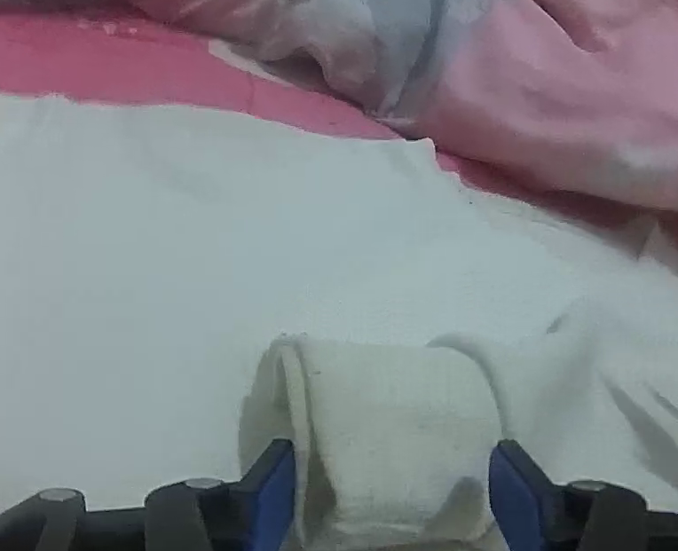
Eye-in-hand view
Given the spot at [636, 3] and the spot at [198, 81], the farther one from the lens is the spot at [636, 3].
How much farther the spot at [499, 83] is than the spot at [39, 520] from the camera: 31.1 centimeters.
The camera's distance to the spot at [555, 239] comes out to 36.8 centimeters.
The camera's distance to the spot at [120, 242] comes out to 21.1 centimeters.
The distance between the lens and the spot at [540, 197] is 41.1 centimeters.
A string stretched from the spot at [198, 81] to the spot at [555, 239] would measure 22.7 centimeters.
